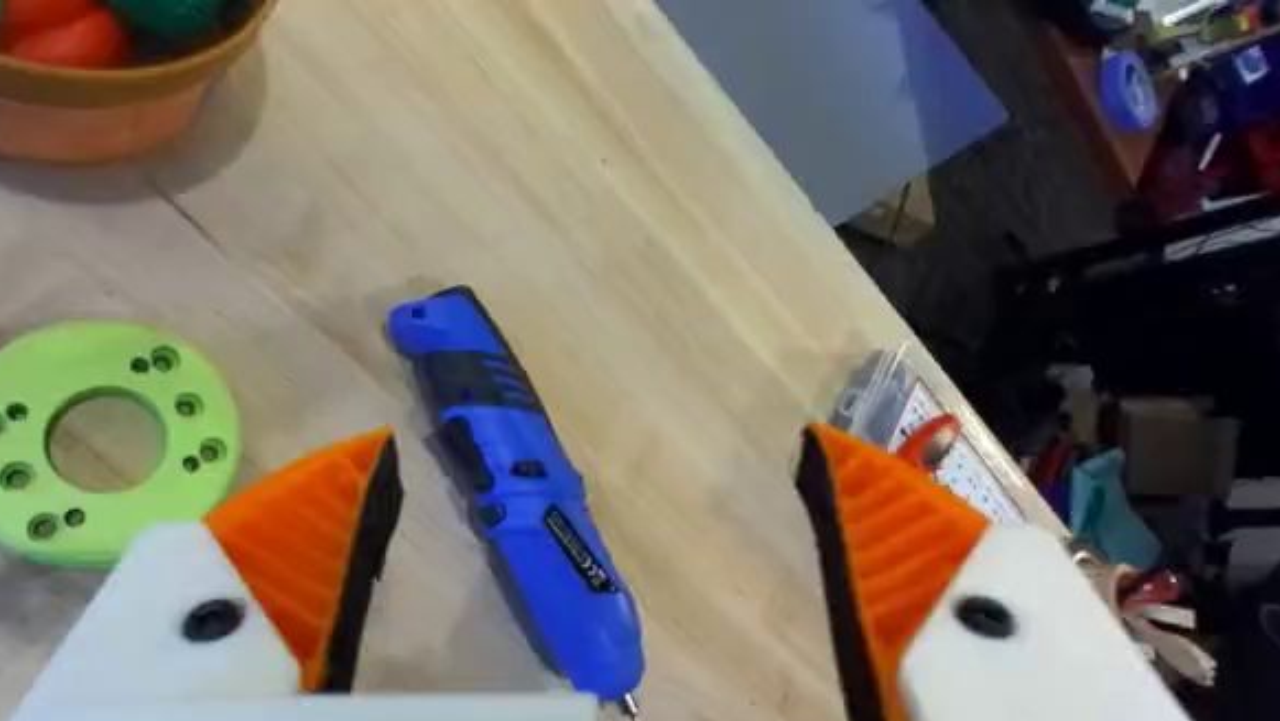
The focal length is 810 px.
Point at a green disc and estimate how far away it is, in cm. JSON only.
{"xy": [84, 431], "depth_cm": 29.2}
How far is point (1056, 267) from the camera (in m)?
2.221
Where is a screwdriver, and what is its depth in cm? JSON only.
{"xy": [514, 486], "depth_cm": 35.0}
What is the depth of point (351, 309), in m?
0.362
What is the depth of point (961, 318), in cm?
211.1
